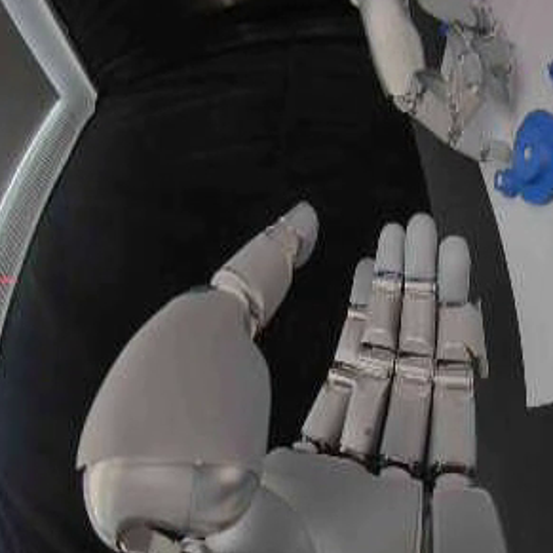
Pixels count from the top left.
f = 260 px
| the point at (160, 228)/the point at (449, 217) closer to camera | the point at (449, 217) |
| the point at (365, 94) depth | 91.6 centimetres |
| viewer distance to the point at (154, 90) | 119.8 centimetres |
